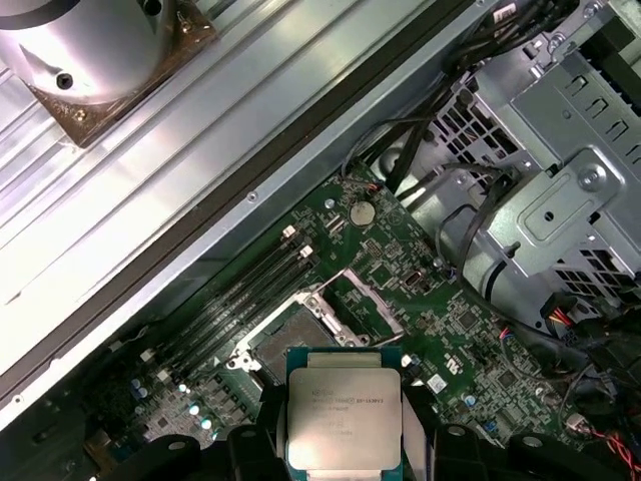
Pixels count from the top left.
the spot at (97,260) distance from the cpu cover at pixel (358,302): 0.233 meters.
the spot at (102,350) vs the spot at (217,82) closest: The spot at (102,350).
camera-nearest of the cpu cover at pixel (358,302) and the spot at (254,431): The spot at (254,431).
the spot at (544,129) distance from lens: 0.246 meters.
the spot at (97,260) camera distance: 0.350 meters.
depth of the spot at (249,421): 0.316 meters.
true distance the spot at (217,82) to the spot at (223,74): 0.009 meters.
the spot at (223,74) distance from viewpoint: 0.354 meters.
